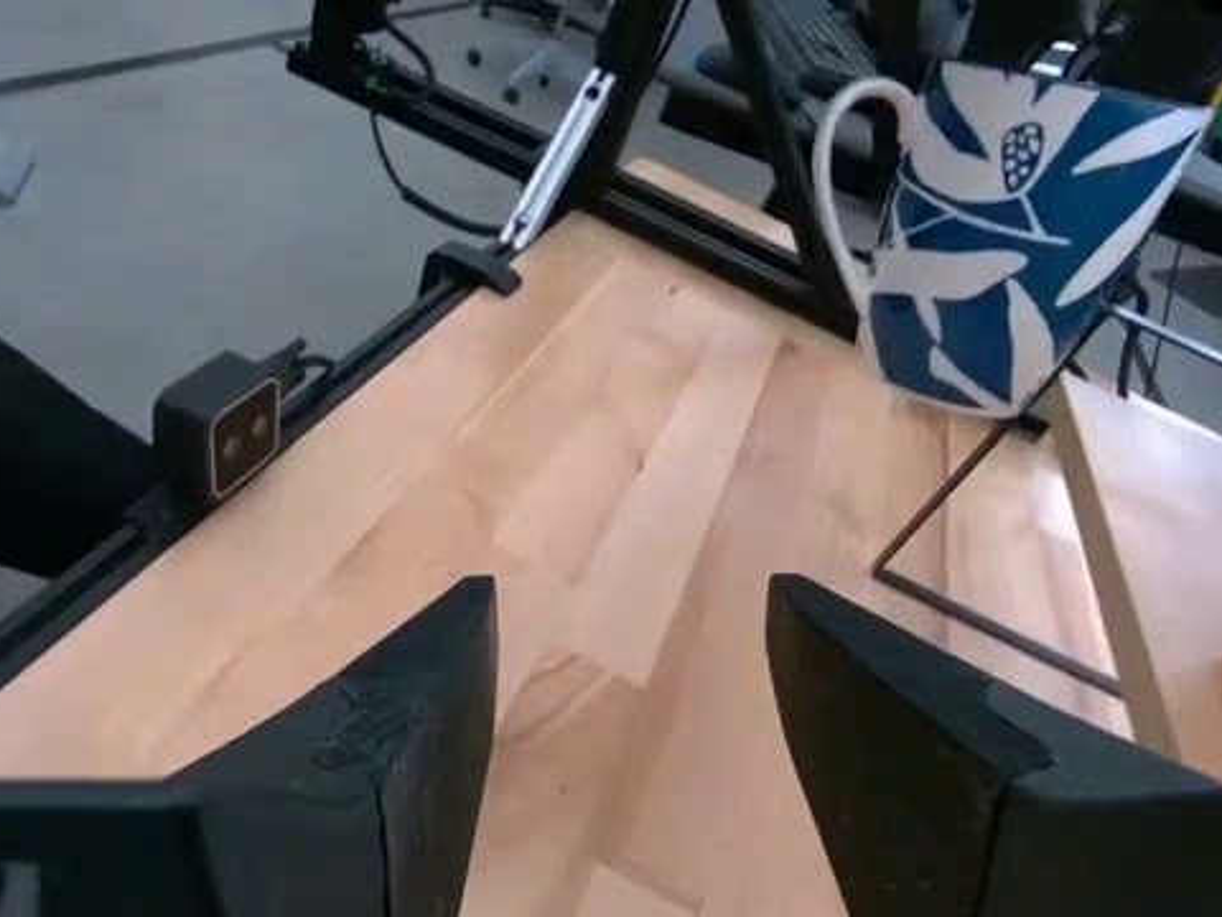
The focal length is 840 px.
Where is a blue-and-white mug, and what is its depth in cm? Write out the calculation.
Position in the image: (1042, 164)
Opposite edges: (959, 411), (1022, 75)
Size in the image = √((1022 - 959)² + (411 - 75)²) = 342 px
Actual size ≈ 10.6 cm
Depth = focal length × actual size / size in the image = 840 × 10.6 / 342 = 26.0 cm
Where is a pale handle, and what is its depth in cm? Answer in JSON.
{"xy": [902, 92], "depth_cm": 28.9}
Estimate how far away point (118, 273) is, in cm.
171.2
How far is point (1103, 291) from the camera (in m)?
0.257
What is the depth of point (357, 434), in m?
0.411
